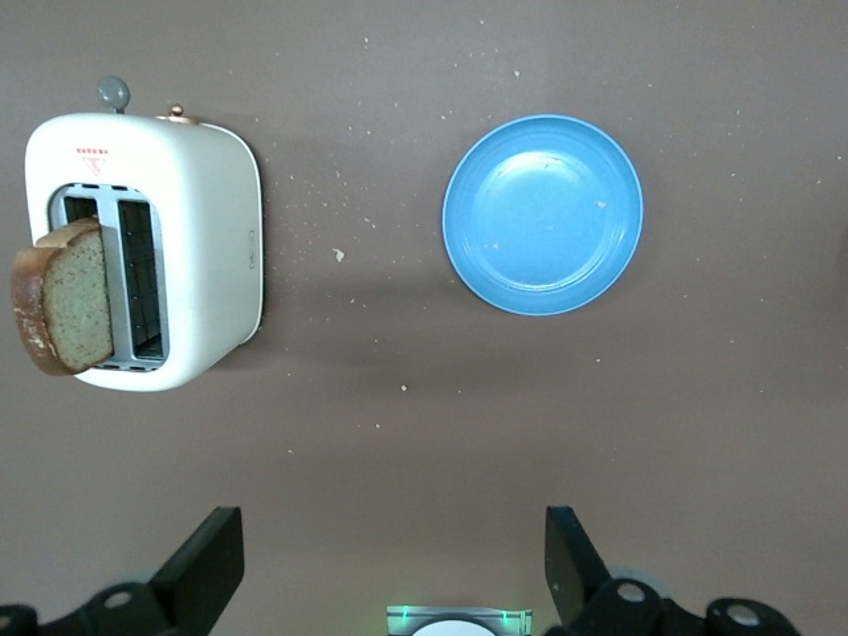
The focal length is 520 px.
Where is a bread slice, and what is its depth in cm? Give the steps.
Location: (60, 297)
Edge pixels: (53, 232), (68, 373)
Size in pixels = √((68 − 53)² + (373 − 232)²) = 142 px
Actual size ≈ 10.2 cm
Depth = focal length × actual size ÷ size in pixels = 520 × 10.2 ÷ 142 = 37.4 cm
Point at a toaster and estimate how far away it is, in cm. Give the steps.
Location: (168, 184)
Edge pixels: (139, 117), (153, 390)
Size in pixels = √((153 − 139)² + (390 − 117)²) = 273 px
Actual size ≈ 21.5 cm
Depth = focal length × actual size ÷ size in pixels = 520 × 21.5 ÷ 273 = 41.0 cm
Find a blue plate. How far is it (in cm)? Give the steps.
Location: (543, 199)
Edge pixels: (542, 115), (542, 314)
Size in pixels = 314 − 115 = 199 px
Actual size ≈ 19.7 cm
Depth = focal length × actual size ÷ size in pixels = 520 × 19.7 ÷ 199 = 51.5 cm
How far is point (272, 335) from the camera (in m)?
0.582
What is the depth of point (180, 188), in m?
0.387
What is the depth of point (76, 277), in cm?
37.1
